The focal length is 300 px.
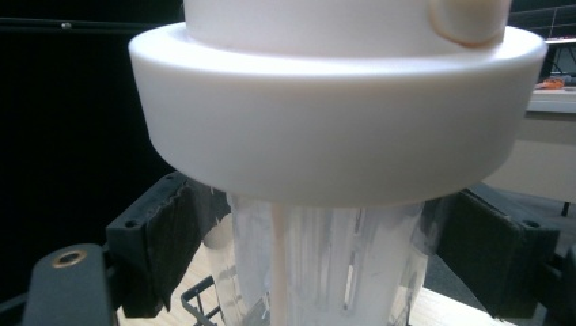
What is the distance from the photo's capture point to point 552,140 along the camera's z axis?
1.11 m

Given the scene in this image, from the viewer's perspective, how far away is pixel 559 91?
3.535ft

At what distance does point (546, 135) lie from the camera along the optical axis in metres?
1.11

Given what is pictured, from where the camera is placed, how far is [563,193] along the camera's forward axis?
116.4 centimetres

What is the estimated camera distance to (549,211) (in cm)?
162.7

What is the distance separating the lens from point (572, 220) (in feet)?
5.06

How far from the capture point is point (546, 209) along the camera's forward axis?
1.64 m

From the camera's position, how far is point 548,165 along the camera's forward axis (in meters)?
1.15
